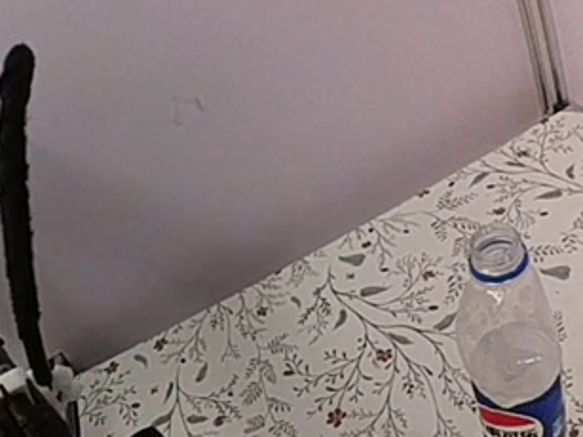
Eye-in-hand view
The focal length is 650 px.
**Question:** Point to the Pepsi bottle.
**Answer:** (513, 398)

